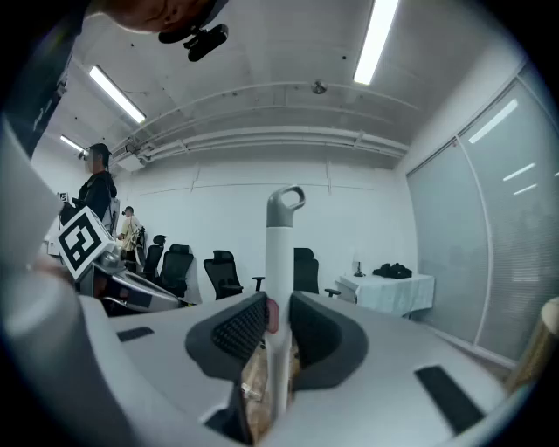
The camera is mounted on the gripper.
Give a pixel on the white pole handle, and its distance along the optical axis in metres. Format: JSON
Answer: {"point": [278, 254], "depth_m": 0.10}
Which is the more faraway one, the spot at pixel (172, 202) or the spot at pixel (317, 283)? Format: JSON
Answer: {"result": "spot at pixel (172, 202)"}
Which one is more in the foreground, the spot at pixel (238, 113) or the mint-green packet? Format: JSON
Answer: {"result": null}
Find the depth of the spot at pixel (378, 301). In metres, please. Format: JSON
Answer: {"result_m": 1.08}
